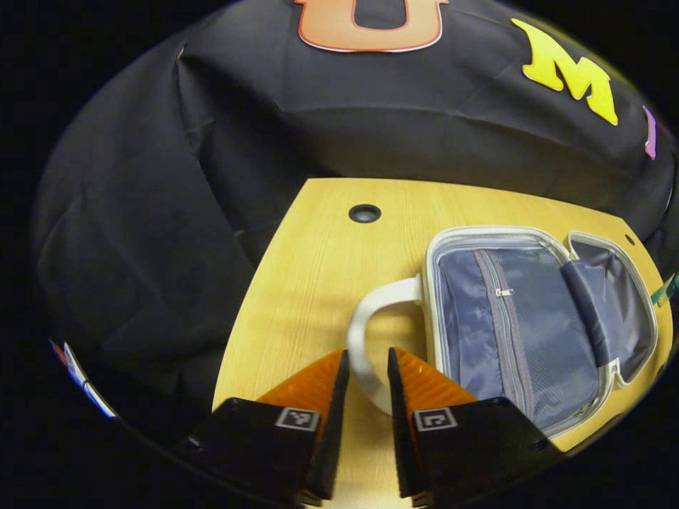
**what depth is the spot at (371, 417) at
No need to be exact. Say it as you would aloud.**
five inches

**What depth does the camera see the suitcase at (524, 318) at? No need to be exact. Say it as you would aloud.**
six inches

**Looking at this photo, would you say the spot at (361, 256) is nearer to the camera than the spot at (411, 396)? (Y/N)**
N

